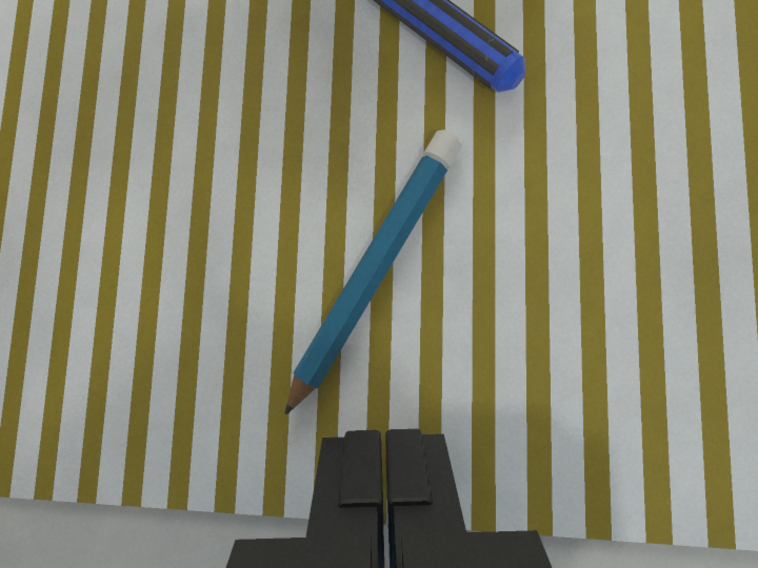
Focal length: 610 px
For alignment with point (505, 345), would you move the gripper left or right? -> Right, that's it.
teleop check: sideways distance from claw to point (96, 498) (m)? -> Approximately 0.079 m left.
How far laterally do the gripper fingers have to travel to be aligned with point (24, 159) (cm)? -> Close to 11.1 cm left.
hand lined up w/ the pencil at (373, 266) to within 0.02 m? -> no
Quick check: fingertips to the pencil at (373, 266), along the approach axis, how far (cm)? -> About 1.8 cm, forward only.
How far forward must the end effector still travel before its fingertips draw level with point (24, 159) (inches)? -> Roughly 2.3 in ahead of the tips.
